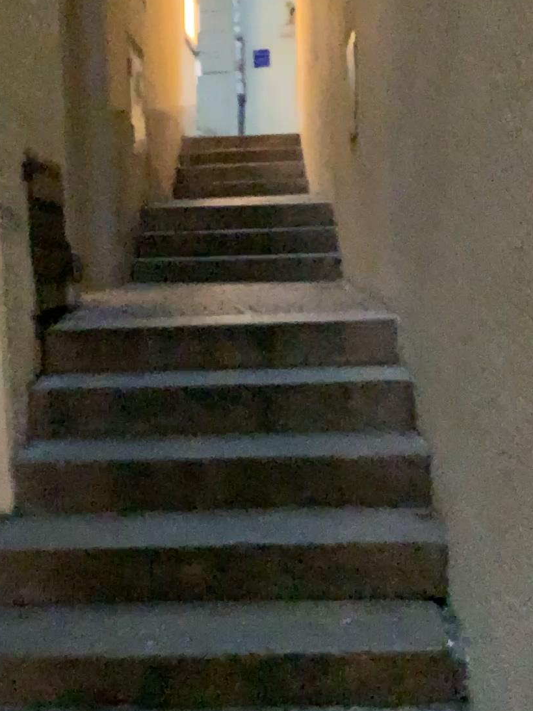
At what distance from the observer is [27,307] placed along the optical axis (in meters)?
3.83

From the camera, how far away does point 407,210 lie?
3.26 meters

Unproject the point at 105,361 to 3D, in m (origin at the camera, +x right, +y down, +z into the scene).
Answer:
(-0.59, 0.02, 3.79)

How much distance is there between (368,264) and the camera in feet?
15.9

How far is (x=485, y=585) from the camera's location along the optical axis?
228cm

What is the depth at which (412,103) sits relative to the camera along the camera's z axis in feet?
10.2

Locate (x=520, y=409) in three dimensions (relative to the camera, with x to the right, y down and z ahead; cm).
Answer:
(46, 10, 192)

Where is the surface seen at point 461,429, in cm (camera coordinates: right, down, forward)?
(47, 18, 250)

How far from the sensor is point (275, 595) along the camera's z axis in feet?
9.45

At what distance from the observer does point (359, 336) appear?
3.78 meters

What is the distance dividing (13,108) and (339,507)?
73.3 inches

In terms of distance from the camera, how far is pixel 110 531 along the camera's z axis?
2984mm

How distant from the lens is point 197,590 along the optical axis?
2.92 metres
